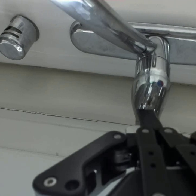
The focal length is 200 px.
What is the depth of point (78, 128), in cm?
35.2
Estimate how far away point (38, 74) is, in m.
0.387
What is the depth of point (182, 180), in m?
0.088
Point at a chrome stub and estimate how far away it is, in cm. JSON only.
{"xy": [16, 37], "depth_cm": 28.5}
